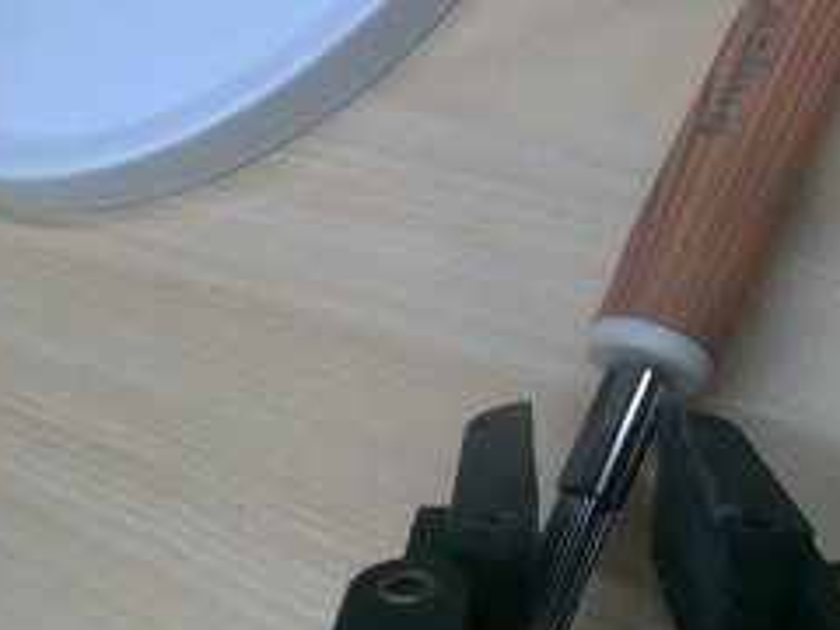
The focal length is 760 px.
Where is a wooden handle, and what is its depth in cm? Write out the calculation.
Location: (698, 236)
Edges: (680, 136), (789, 183)
Size in the image = √((789 - 680)² + (183 - 136)²) = 119 px
Real size ≈ 1.5 cm
Depth = focal length × real size / size in the image = 760 × 1.5 / 119 = 9.6 cm
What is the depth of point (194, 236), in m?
0.17
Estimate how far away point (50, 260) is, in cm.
17.7
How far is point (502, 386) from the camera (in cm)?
13.4
